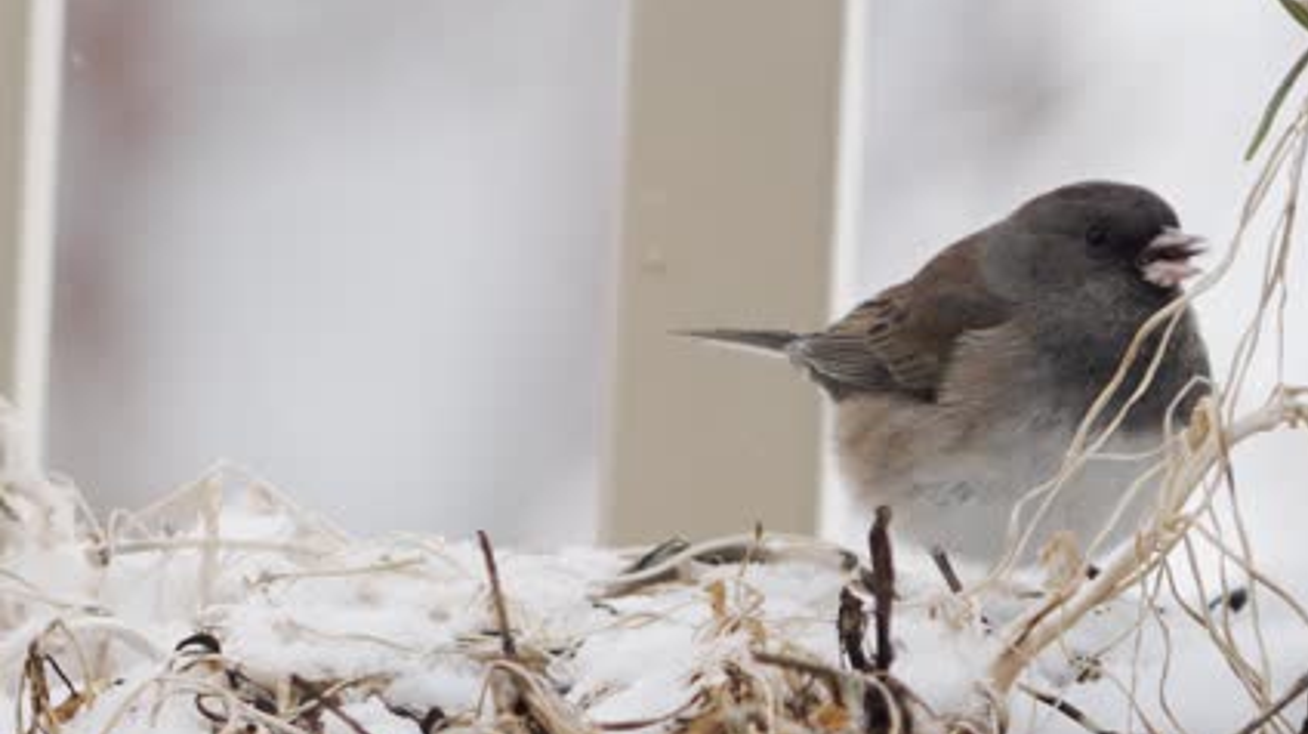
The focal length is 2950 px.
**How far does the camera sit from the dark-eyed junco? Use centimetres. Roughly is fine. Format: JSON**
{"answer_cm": 74}

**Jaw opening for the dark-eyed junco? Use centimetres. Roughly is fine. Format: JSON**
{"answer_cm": 8}

